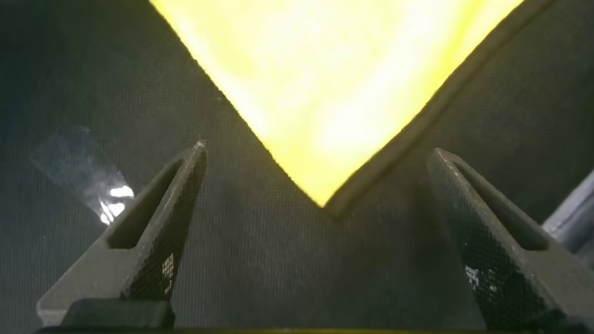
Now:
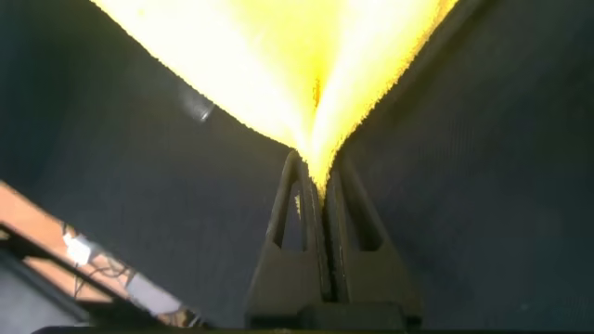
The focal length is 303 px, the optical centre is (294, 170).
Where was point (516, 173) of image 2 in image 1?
[431, 314]
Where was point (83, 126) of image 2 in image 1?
out of view
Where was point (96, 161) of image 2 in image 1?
out of view
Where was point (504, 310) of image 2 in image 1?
out of view
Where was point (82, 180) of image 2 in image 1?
out of view
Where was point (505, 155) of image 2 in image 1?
[420, 294]
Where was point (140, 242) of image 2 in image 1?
out of view
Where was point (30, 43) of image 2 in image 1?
out of view
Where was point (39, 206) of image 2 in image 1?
out of view
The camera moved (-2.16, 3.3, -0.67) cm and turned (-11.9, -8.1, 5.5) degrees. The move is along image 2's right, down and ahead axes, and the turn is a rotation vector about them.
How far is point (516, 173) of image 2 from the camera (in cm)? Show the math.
In image 1: (431, 314)
Lens distortion: small
With the camera's turn undone = (431, 314) rotated by (11.9, 8.1, -5.5) degrees = (485, 235)
Parallax in y = 235 - 173 = 62 px
Pixels from centre = 235 - 170 = 65 px
Depth = (focal length * move down - pixels from centre * move ahead) / parallax = (303 * 3.3 - 65 * (-0.67)) / 62 = (999.9 - (-43.55)) / 62 = 1043.45 / 62 = 16.8 cm
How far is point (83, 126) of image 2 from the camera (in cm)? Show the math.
In image 1: out of view, so can't triangulate
Depth: about 20.1 cm
